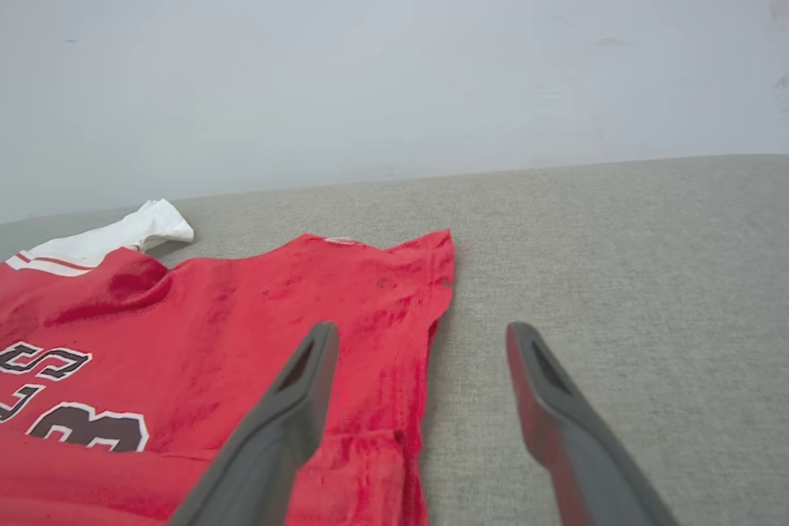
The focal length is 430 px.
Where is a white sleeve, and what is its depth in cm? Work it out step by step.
Pixel: (152, 225)
Edge pixels: (8, 263), (182, 218)
Size in the image = √((182 - 8)² + (263 - 218)²) = 180 px
True size ≈ 15.3 cm
Depth = focal length · true size / size in the image = 430 · 15.3 / 180 = 36.5 cm
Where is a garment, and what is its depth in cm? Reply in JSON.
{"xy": [94, 351], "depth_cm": 26.1}
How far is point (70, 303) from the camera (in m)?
0.280
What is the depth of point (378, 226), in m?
0.336
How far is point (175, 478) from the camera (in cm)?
18.5
